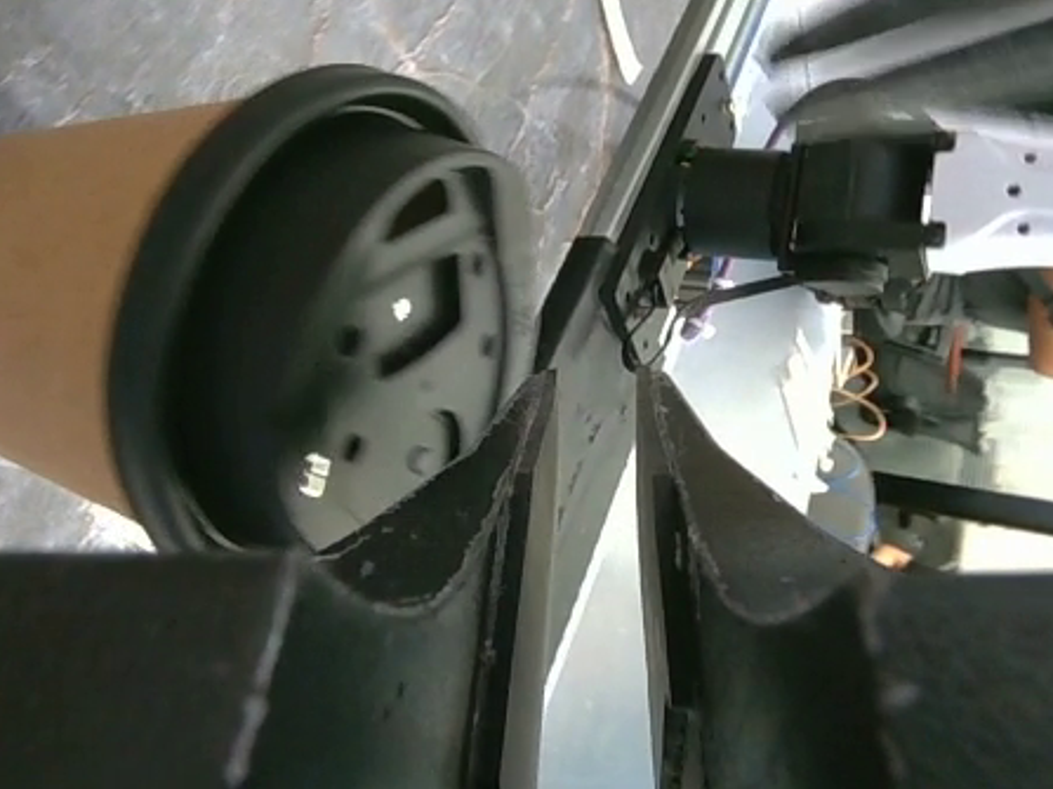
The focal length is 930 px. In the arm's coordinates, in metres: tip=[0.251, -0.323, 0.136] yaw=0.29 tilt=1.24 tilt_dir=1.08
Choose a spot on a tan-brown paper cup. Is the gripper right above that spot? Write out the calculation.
Tan-brown paper cup: pixel (12, 260)
Where the gripper would land: (472, 374)
Error right in the image ~ -0.046 m
Error up in the image ~ 0.022 m
Image right, in the arm's axes = (cos(yaw), sin(yaw)) = (cos(0.29), sin(0.29)) = (0.958, 0.286)
Image up, in the arm's axes = (-sin(yaw), cos(yaw)) = (-0.286, 0.958)
Move = error right * image right + error up * image up = -0.046 * (0.958, 0.286) + 0.022 * (-0.286, 0.958) = (-0.050, 0.008) m
Target = tip + move = (0.251, -0.323) + (-0.050, 0.008) = (0.201, -0.315) m
Length of the move = sqrt((-0.050)**2 + 0.008**2) = 0.051 m
Lined up (within 0.02 m)? 0.051 >= 0.02, so no
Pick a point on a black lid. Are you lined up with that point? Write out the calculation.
Black lid: pixel (326, 328)
Where the gripper would land: (472, 374)
Error right in the image ~ -0.036 m
Error up in the image ~ 0.014 m
Image right, in the arm's axes = (cos(yaw), sin(yaw)) = (cos(0.29), sin(0.29)) = (0.958, 0.286)
Image up, in the arm's axes = (-sin(yaw), cos(yaw)) = (-0.286, 0.958)
Move = error right * image right + error up * image up = -0.036 * (0.958, 0.286) + 0.014 * (-0.286, 0.958) = (-0.038, 0.003) m
Target = tip + move = (0.251, -0.323) + (-0.038, 0.003) = (0.213, -0.320) m
Length of the move = sqrt((-0.038)**2 + 0.003**2) = 0.038 m
Lined up (within 0.02 m)? 0.038 >= 0.02, so no
